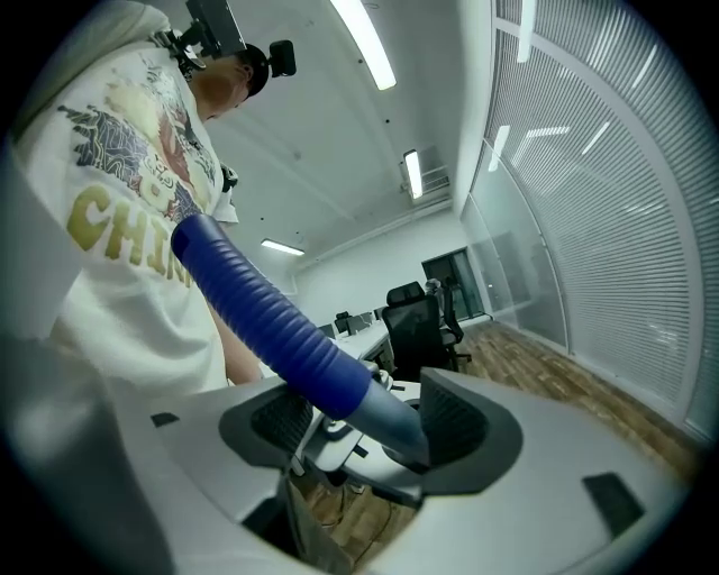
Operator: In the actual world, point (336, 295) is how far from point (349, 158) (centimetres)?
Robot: approximately 339.6cm
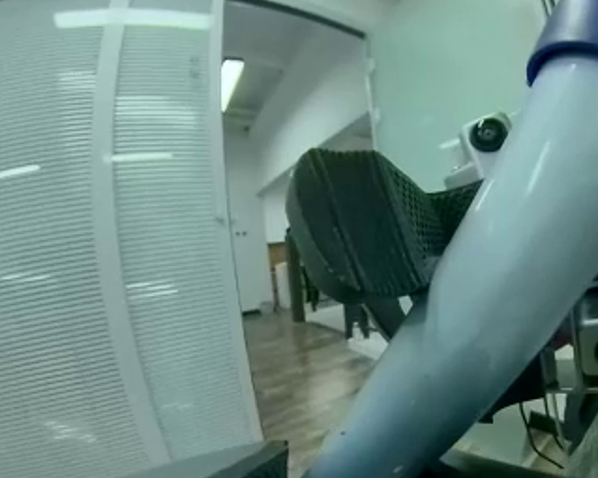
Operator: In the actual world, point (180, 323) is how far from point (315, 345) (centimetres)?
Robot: approximately 216.6cm
